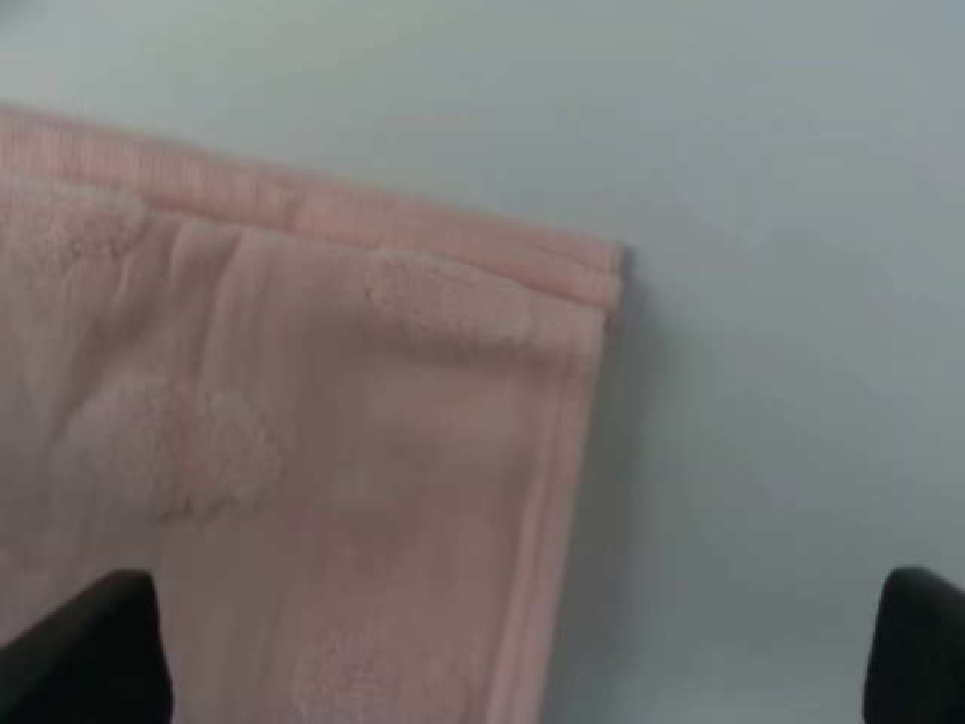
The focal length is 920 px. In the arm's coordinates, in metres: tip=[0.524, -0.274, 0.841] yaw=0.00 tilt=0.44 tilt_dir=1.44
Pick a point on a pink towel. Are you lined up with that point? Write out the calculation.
Pink towel: at (296, 395)
Spot straight below the gripper: (459, 512)
Offset right in the image ≈ -0.036 m
Offset up in the image ≈ 0.026 m
Image right, in the arm's axes = (cos(yaw), sin(yaw)) = (cos(0.00), sin(0.00)) = (1.000, 0.000)
Image up, in the arm's axes = (-sin(yaw), cos(yaw)) = (0.000, 1.000)
Move = offset right * image right + offset up * image up = -0.036 * (1.000, 0.000) + 0.026 * (0.000, 1.000) = (-0.036, 0.026) m
New position = tip + move = (0.524, -0.274) + (-0.036, 0.026) = (0.488, -0.248) m
Length of the move = sqrt((-0.036)^2 + 0.026^2) = 0.044 m
Lined up (within 0.02 m)? 0.044 >= 0.02, so no
